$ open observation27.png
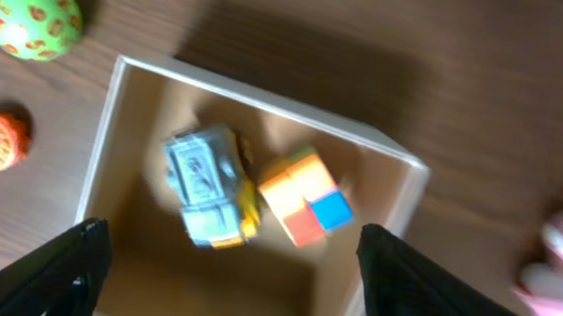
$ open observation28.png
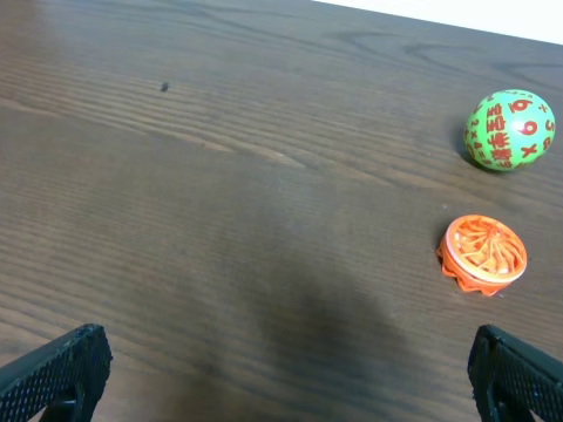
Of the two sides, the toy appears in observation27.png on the left.
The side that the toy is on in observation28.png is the right.
